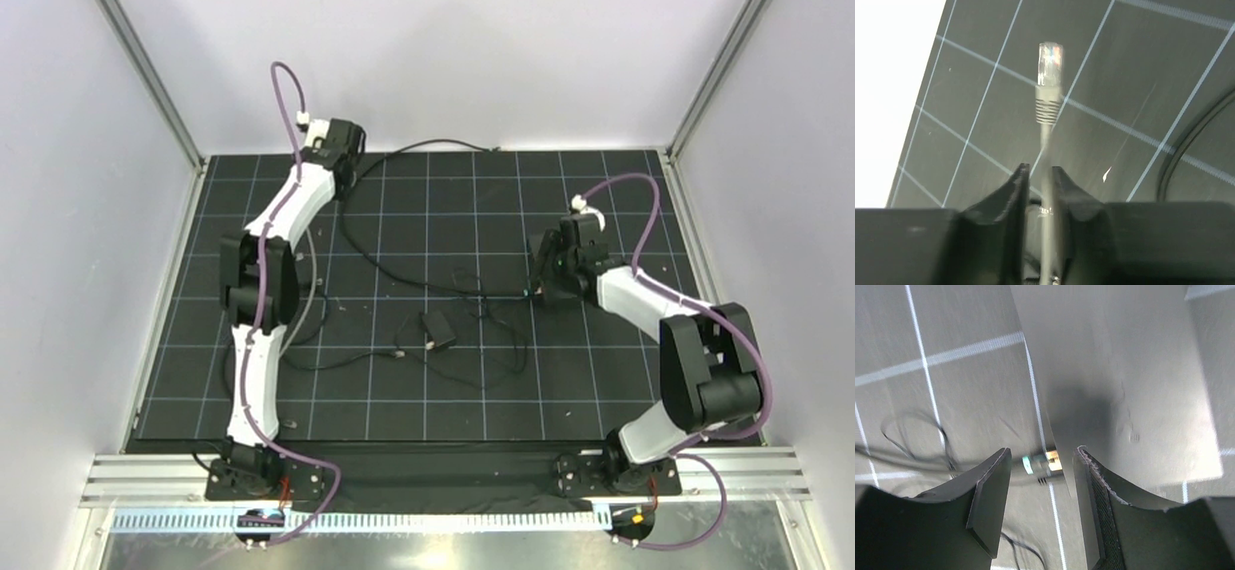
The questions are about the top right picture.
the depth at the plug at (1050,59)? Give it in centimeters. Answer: 13.8 cm.
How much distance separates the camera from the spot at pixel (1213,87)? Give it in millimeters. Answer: 193 mm.
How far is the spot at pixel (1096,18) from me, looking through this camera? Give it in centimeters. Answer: 23.5 cm.
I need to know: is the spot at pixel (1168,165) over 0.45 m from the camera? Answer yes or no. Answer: No.
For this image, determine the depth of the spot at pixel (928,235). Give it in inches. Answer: 1.2 in.
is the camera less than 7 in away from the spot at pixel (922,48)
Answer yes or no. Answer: No.
